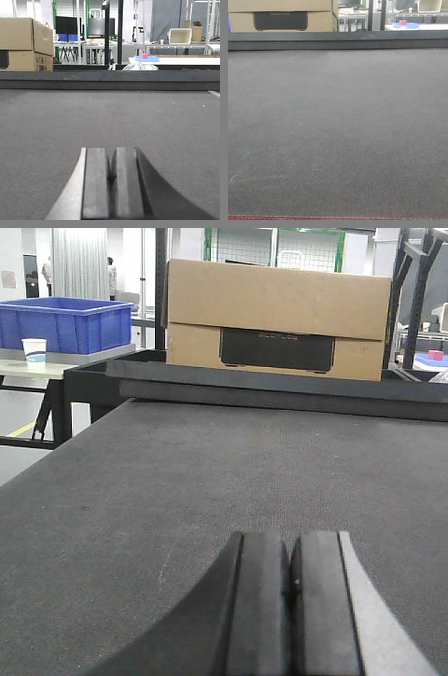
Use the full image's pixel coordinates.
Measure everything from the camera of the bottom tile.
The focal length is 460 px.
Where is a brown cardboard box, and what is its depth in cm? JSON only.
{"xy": [273, 297], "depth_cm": 92.2}
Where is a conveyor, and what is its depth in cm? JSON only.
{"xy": [273, 461], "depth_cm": 66.9}
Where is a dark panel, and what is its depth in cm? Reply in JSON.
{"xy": [276, 349], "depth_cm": 94.6}
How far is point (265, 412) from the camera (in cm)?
92.8
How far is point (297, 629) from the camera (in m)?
0.08
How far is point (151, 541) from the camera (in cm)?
44.1
